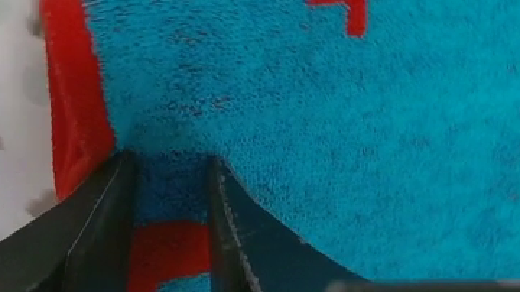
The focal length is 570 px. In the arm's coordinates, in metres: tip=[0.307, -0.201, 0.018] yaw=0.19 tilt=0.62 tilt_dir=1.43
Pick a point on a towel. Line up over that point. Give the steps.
Towel: at (431, 104)
Spot straight below the gripper: (167, 167)
Error right in the picture ≈ 0.076 m
Error up in the picture ≈ 0.013 m
Picture right, in the arm's axes = (cos(yaw), sin(yaw)) = (cos(0.19), sin(0.19)) = (0.982, 0.189)
Picture up, in the arm's axes = (-sin(yaw), cos(yaw)) = (-0.189, 0.982)
Move = error right * picture right + error up * picture up = 0.076 * (0.982, 0.189) + 0.013 * (-0.189, 0.982) = (0.072, 0.027) m
Target = tip + move = (0.307, -0.201) + (0.072, 0.027) = (0.379, -0.174) m
Length of the move = sqrt(0.072^2 + 0.027^2) = 0.077 m
Already lined up (within 0.02 m)? 0.077 >= 0.02, so no
